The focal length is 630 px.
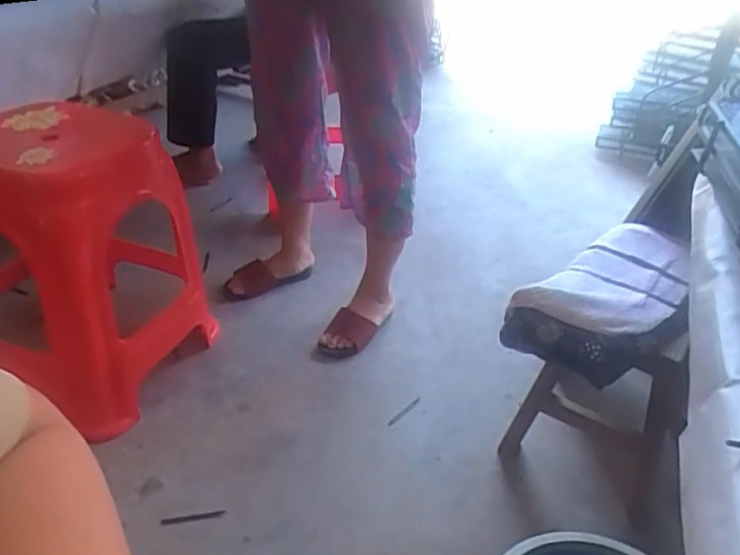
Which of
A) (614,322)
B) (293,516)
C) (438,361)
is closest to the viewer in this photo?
(614,322)

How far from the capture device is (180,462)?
102.5 cm

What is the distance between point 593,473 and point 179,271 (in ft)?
2.784

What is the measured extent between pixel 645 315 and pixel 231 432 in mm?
690

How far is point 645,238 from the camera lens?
105.2cm

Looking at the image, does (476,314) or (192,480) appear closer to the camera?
(192,480)

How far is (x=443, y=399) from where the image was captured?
3.906ft

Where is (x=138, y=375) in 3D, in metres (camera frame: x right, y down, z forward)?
(-0.373, 0.159, 1.026)

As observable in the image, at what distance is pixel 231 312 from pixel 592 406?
0.748 meters

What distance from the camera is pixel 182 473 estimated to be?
1003mm

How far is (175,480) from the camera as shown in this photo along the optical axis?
3.247 ft

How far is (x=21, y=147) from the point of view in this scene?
2.986 ft

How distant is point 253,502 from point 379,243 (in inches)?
20.25

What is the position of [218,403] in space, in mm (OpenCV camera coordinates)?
(-273, 227, 1147)

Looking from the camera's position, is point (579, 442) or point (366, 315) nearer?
point (579, 442)

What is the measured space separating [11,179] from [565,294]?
0.795 m

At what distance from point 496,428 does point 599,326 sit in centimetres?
36.9

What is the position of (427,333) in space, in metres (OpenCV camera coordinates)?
(0.121, 0.118, 1.331)

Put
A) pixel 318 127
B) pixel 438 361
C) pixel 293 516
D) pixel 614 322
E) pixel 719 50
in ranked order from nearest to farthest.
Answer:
pixel 614 322 < pixel 293 516 < pixel 318 127 < pixel 438 361 < pixel 719 50

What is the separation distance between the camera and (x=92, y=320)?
95.1 centimetres

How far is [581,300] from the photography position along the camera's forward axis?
90.2 cm

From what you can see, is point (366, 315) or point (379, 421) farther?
point (366, 315)

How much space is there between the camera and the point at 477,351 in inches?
50.36
